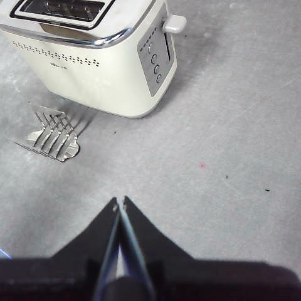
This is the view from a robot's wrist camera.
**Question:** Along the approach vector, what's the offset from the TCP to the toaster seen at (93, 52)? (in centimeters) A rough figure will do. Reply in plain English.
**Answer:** For the fingertips to be even with the toaster seen at (93, 52), the arm must advance 27cm.

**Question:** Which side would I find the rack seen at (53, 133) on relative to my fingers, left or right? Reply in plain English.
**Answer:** The lateral correction needed for the rack seen at (53, 133) is to the left.

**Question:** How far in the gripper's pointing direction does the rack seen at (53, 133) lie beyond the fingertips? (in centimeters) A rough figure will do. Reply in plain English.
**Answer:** Ignoring sideways offset, the rack seen at (53, 133) is ahead of the fingertips along the tool axis by 40cm.

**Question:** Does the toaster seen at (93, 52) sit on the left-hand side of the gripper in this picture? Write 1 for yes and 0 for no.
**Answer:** 1

